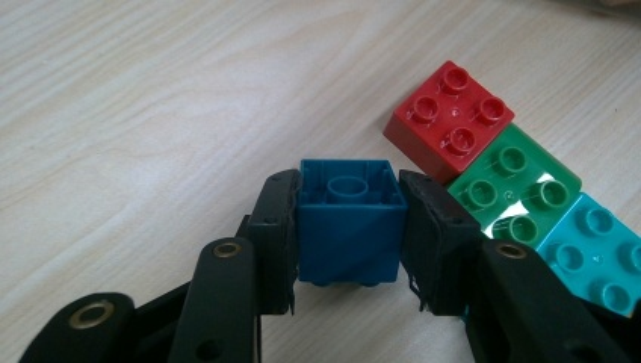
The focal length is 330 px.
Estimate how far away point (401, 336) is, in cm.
11.4
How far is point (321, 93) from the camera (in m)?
0.138
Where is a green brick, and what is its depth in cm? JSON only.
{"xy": [516, 188], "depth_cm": 10.7}
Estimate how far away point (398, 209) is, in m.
0.084
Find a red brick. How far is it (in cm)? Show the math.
Location: (449, 123)
Endpoints: (411, 159), (481, 86)
Apparent size = sqrt((481 - 411)^2 + (159 - 86)^2) = 101 px
Actual size: about 3.5 cm
Distance from the camera = focal length * actual size / apparent size = 330 * 3.5 / 101 = 11.4 cm
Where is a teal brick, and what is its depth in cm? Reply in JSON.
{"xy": [597, 251], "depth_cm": 10.2}
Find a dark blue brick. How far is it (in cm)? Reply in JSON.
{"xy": [348, 220], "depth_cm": 8.4}
